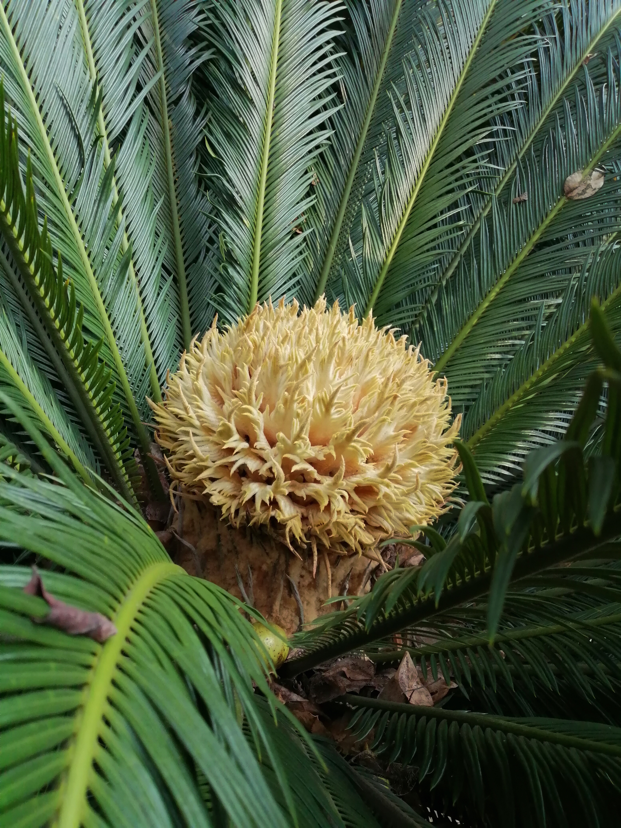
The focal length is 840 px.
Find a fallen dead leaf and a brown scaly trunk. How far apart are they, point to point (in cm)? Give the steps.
Fallen dead leaf: at (69, 614), depth ≈ 56.5 cm
Brown scaly trunk: at (263, 567), depth ≈ 93.4 cm
Gap in the image plane ≈ 11.6 cm
Depth gap = 93.4 − 56.5 = 36.9 cm
Straight-line distance = √(gap in the image plane² + depth gap²) = √(11.6² + 36.9²) = 38.7 cm
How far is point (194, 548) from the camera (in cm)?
96.5
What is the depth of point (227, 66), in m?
1.279
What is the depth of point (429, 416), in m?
0.962
